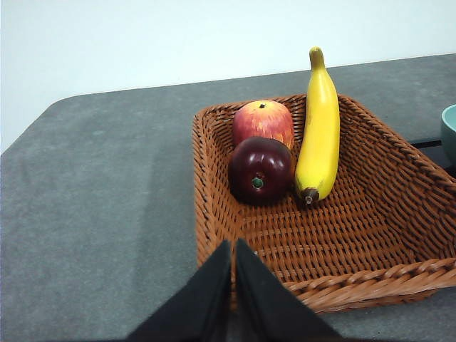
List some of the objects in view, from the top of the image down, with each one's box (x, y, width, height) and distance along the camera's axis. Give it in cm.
- yellow banana: [295, 46, 45, 158], 29.6 cm
- brown wicker basket: [193, 95, 263, 217], 27.4 cm
- red apple: [233, 100, 61, 50], 33.4 cm
- dark purple fruit: [228, 136, 66, 69], 28.5 cm

